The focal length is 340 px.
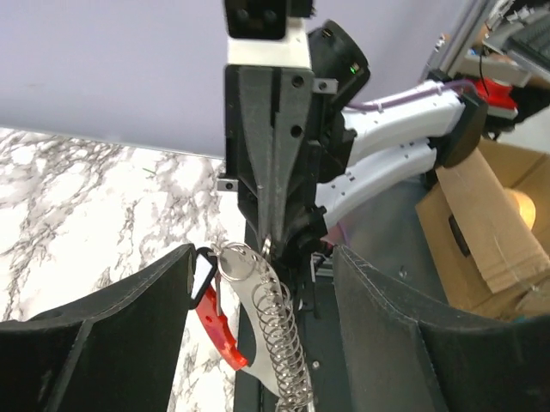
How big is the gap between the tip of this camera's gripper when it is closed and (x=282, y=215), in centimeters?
5.2

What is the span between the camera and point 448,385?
5.6 centimetres

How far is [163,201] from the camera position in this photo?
630 mm

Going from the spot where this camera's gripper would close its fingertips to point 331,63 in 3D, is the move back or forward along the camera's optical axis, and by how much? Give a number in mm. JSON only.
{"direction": "forward", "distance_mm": 145}

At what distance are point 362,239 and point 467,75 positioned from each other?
1.291 ft

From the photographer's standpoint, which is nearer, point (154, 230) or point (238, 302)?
point (238, 302)

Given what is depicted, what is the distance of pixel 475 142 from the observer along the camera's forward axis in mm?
486

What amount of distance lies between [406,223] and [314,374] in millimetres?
391

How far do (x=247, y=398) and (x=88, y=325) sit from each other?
0.43m

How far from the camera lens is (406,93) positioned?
1.391 ft

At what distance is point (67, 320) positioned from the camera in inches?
2.69

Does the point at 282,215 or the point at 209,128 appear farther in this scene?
the point at 209,128

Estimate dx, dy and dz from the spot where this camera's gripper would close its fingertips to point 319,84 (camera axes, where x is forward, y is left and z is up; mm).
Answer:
(91, -36, 109)

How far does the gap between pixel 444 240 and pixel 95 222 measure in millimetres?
623

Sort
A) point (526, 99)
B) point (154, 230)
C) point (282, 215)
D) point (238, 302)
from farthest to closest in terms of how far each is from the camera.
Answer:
point (526, 99) → point (154, 230) → point (238, 302) → point (282, 215)

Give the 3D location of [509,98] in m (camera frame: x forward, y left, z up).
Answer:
(1.204, -0.839, 0.405)

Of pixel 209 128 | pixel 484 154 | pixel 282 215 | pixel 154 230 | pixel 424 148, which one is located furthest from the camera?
pixel 209 128

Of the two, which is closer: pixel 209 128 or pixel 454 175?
pixel 454 175

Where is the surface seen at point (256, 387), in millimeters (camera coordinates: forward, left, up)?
(450, 28, -239)

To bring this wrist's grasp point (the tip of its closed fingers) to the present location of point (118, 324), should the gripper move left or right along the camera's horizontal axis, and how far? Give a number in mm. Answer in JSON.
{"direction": "left", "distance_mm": 31}

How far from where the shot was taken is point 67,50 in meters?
0.61

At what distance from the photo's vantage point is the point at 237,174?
251mm

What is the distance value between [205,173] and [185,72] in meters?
0.20

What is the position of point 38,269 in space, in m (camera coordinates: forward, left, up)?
(0.494, 0.355, -0.088)

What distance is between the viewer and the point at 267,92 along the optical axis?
0.710 ft

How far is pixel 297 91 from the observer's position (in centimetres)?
21.7

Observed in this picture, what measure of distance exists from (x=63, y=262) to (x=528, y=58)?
748 millimetres
